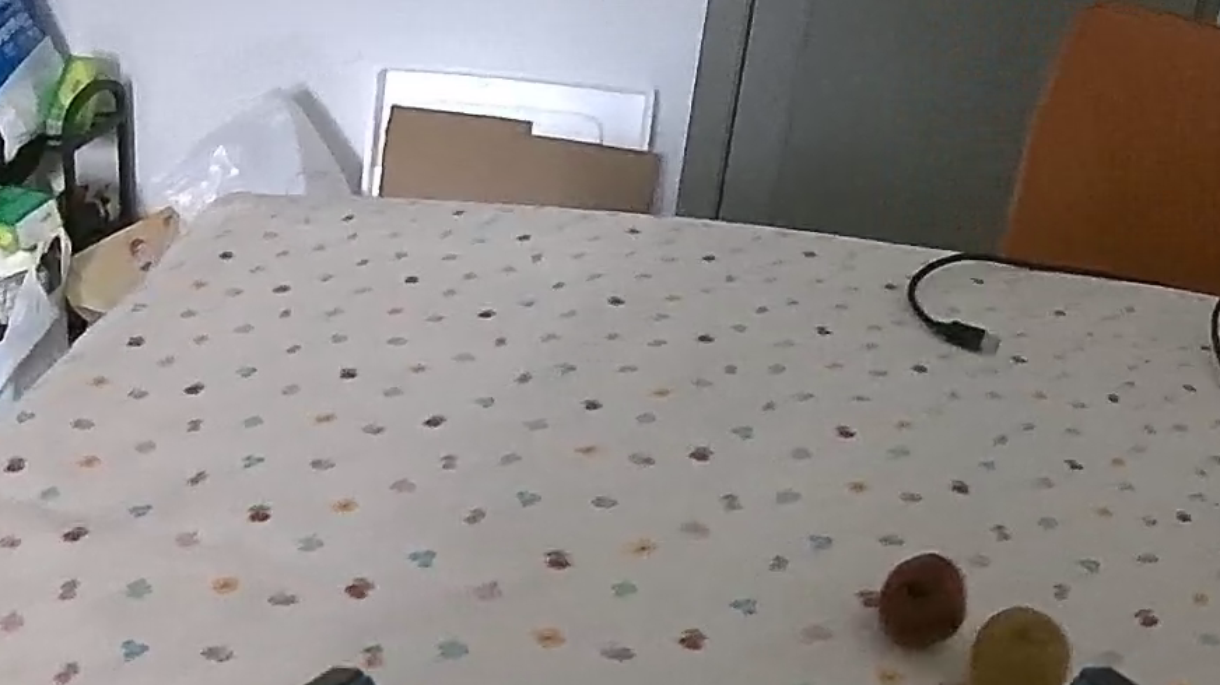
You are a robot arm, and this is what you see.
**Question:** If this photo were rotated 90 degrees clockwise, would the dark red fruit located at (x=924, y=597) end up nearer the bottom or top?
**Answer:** Bottom

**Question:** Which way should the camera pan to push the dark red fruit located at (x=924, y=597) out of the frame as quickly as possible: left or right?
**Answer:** Left

